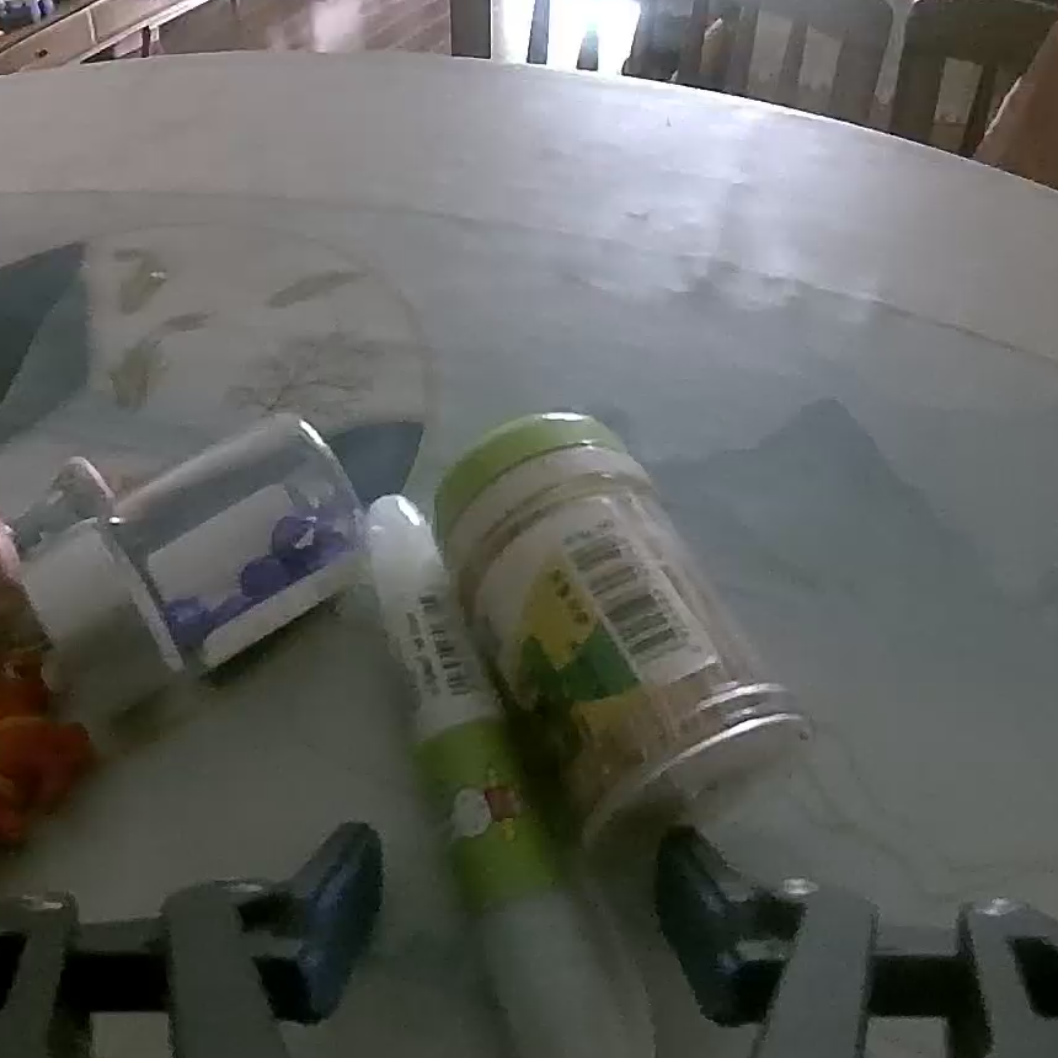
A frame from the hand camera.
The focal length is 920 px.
Question: What displacement of the green-lidded jar @ (628, 671), in camera-frame left/right, up/down and forward/back, would make it coincide with the small bottle @ (552, 988)?
Answer: 0.5 inches left; 2.1 inches down; 0.1 inches back

Question: is the green-lidded jar less than 1 inch across
(yes/no)
Answer: no

